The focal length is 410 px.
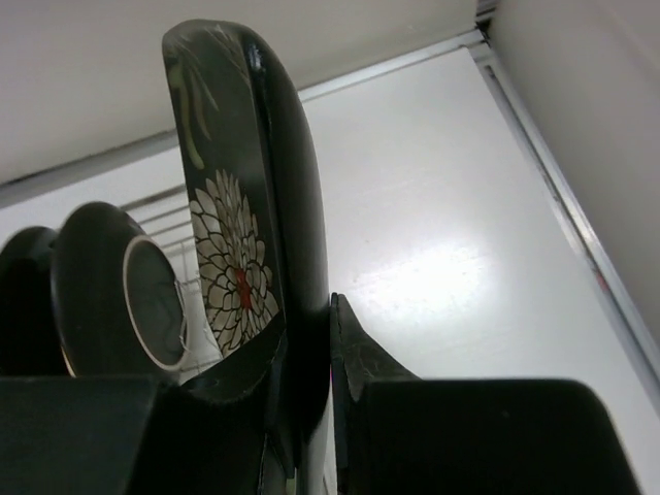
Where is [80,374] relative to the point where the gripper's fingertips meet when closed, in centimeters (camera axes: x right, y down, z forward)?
(-18.2, 7.3, 15.1)

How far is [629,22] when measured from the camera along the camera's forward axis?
0.389 metres

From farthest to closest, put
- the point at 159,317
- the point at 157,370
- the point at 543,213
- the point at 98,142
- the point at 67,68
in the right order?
the point at 98,142 > the point at 67,68 > the point at 543,213 > the point at 159,317 > the point at 157,370

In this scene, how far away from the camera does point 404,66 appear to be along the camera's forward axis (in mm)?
600

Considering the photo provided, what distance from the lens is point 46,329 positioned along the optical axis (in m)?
0.334

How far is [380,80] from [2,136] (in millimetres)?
575

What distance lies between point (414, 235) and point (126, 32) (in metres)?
0.447

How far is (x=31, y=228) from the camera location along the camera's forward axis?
14.51 inches

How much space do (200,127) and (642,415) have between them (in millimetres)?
489

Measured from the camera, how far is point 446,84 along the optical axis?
22.61 inches

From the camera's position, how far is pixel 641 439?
39.9cm

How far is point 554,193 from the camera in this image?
1.636 feet

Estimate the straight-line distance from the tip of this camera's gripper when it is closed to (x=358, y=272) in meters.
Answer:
0.359

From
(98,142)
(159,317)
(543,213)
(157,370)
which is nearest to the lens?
(157,370)

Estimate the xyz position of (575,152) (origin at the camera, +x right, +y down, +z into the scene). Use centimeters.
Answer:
(31.1, -12.5, 51.4)

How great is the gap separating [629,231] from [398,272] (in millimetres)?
268

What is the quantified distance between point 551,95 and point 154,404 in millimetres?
634

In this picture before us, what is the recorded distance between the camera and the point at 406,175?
0.537 m

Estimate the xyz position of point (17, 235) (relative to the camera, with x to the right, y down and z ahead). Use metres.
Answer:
(-0.277, -0.013, 0.354)

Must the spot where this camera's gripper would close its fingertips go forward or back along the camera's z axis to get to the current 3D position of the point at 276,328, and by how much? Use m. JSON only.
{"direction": "back", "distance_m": 0.042}

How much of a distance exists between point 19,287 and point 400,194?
412 mm

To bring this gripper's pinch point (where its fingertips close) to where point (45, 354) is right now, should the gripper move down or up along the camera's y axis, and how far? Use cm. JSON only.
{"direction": "down", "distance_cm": 6.6}

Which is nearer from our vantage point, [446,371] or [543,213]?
[446,371]

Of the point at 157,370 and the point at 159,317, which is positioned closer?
the point at 157,370

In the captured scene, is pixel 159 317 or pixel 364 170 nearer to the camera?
pixel 159 317

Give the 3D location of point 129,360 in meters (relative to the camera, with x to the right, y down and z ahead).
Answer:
(-0.167, 0.090, 0.333)

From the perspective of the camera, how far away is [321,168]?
1.854 feet
